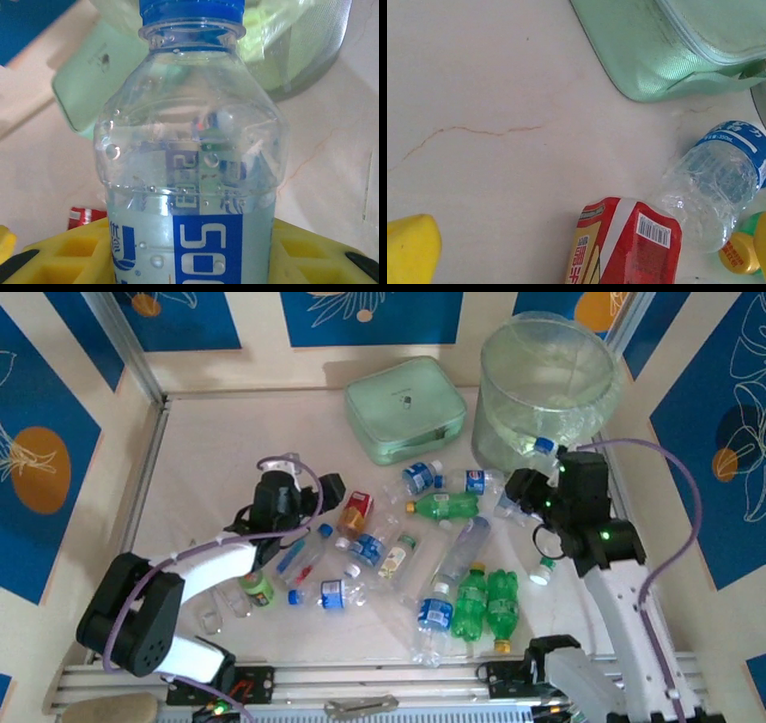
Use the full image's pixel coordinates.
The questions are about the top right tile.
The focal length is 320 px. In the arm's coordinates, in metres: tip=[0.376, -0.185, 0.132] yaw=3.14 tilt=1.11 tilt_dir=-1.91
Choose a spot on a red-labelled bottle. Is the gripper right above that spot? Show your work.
Red-labelled bottle: pixel (626, 253)
Going straight down, the gripper lands at: (481, 266)
Offset right in the image ≈ 0.057 m
Offset up in the image ≈ 0.005 m
Image right, in the arm's axes = (cos(yaw), sin(yaw)) = (cos(3.14), sin(3.14)) = (-1.000, 0.002)
Image up, in the arm's axes = (-sin(yaw), cos(yaw)) = (-0.002, -1.000)
Move = offset right · image right + offset up · image up = 0.057 · (-1.000, 0.002) + 0.005 · (-0.002, -1.000) = (-0.057, -0.005) m
New position = tip + move = (0.376, -0.185) + (-0.057, -0.005) = (0.319, -0.190) m
Length of the move = √((-0.057)² + (-0.005)²) = 0.057 m
Lined up (within 0.02 m)? 0.057 ≥ 0.02, so no
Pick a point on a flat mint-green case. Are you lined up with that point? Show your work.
Flat mint-green case: pixel (671, 8)
Going straight down, the gripper lands at: (481, 266)
Offset right in the image ≈ 0.083 m
Offset up in the image ≈ 0.170 m
Image right, in the arm's axes = (cos(yaw), sin(yaw)) = (cos(3.14), sin(3.14)) = (-1.000, 0.002)
Image up, in the arm's axes = (-sin(yaw), cos(yaw)) = (-0.002, -1.000)
Move = offset right · image right + offset up · image up = 0.083 · (-1.000, 0.002) + 0.170 · (-0.002, -1.000) = (-0.083, -0.170) m
New position = tip + move = (0.376, -0.185) + (-0.083, -0.170) = (0.293, -0.355) m
Length of the move = √((-0.083)² + (-0.170)²) = 0.189 m
Lined up (within 0.02 m)? 0.189 ≥ 0.02, so no
